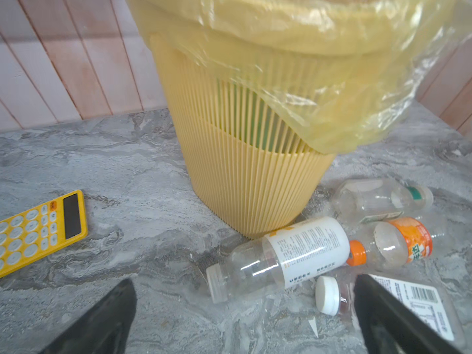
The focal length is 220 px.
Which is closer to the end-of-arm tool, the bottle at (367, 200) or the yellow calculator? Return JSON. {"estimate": "bottle"}
